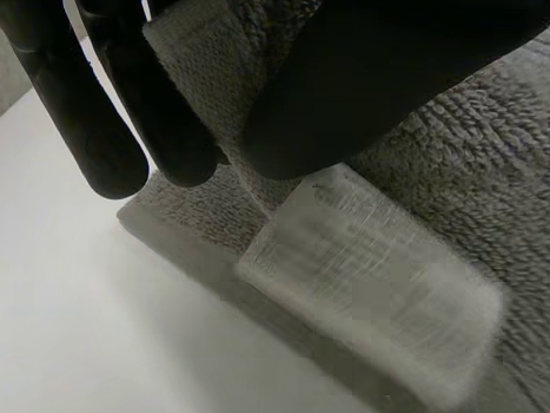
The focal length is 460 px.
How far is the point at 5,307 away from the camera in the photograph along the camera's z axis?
331 mm

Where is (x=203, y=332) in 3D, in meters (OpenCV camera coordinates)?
(-0.042, 0.074, 0.271)

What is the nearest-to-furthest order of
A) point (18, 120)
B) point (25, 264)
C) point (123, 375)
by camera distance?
point (123, 375) < point (25, 264) < point (18, 120)

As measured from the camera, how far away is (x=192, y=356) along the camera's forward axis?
0.867 feet

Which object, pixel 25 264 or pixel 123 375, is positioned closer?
pixel 123 375

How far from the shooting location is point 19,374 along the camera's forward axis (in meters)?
0.29

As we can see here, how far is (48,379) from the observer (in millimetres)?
284

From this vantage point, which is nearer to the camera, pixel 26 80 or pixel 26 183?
pixel 26 183

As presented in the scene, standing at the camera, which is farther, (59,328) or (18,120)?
(18,120)

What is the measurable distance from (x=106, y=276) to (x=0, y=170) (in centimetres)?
23.1

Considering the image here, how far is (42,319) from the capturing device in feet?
1.03

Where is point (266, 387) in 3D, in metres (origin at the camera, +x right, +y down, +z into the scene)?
(-0.005, 0.094, 0.244)

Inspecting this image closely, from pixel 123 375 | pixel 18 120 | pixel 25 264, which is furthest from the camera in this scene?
pixel 18 120

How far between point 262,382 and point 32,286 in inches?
7.83

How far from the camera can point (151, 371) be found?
26.6 centimetres

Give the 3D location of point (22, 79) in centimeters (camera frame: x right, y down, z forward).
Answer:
(-32.8, -16.5, 57.1)

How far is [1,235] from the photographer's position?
382 millimetres

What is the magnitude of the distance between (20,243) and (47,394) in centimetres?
14.2

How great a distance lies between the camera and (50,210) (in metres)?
0.38

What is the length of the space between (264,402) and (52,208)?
250mm

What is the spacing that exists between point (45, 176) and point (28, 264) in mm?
98

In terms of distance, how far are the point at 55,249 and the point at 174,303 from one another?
127 millimetres

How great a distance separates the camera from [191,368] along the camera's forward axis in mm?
260
